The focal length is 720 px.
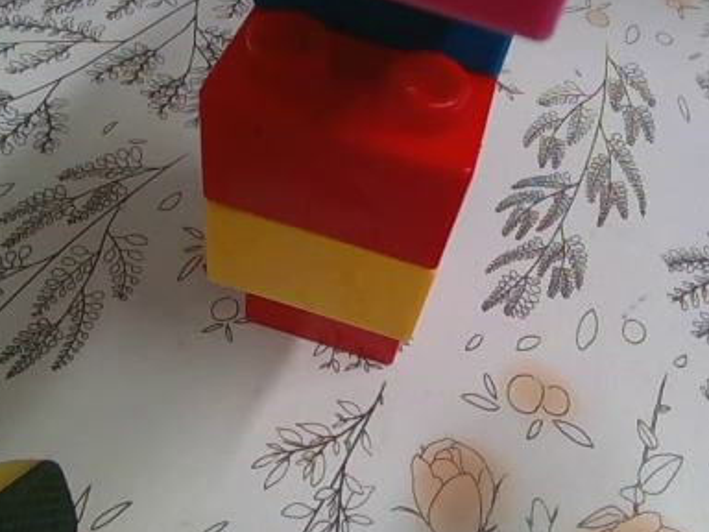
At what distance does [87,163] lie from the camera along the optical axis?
0.167 metres

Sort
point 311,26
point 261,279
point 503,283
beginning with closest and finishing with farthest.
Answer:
point 311,26 → point 261,279 → point 503,283

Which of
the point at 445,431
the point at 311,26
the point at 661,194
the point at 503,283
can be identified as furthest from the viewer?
the point at 661,194

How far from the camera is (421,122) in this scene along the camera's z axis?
0.082 meters

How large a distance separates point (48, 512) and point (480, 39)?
79mm

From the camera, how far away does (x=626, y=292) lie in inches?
6.53

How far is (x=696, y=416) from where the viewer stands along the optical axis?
150mm

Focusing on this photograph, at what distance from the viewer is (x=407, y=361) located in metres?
0.149

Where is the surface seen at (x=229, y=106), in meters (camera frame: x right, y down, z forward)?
(-0.014, -0.019, 0.083)

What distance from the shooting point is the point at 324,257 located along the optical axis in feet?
0.334

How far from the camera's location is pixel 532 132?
19.2cm

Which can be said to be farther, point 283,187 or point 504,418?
point 504,418

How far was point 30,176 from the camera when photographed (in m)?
0.163

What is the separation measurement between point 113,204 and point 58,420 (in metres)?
0.050

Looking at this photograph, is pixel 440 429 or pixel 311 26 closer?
pixel 311 26

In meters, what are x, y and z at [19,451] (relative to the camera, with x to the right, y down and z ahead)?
(-0.058, 0.032, 0.129)

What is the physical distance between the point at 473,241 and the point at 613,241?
0.119ft

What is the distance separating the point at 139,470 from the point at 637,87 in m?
0.172

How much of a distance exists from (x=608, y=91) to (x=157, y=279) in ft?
0.457

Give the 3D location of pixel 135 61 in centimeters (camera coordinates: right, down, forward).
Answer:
(-5.7, -5.3, 18.8)

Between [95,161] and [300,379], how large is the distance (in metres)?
0.072

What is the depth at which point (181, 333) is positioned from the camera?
0.479 feet
